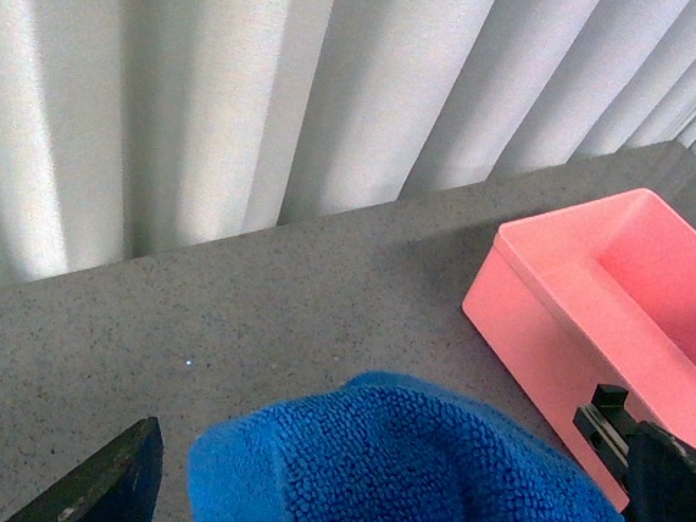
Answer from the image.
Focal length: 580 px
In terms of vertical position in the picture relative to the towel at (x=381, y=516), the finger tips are further up.
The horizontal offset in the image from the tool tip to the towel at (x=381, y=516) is 0.1 centimetres left.
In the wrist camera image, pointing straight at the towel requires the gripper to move down.
